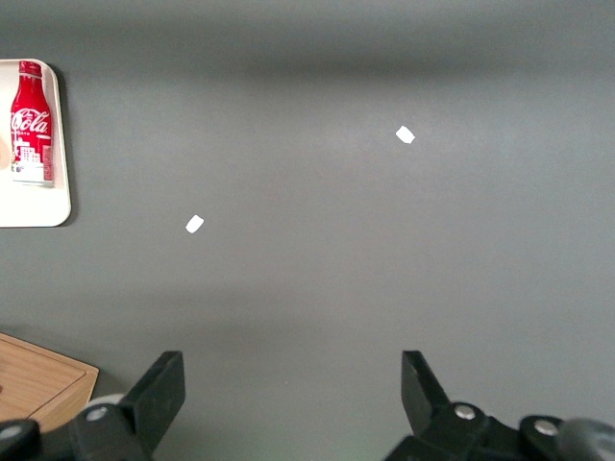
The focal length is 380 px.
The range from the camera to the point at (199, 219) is 59 cm.
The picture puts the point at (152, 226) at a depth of 59 cm.
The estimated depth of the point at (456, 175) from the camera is 58 cm.
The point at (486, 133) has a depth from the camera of 57 cm.
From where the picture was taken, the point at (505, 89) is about 57 cm away.
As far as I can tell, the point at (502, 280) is 61 cm from the camera.
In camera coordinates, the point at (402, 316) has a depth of 62 cm.
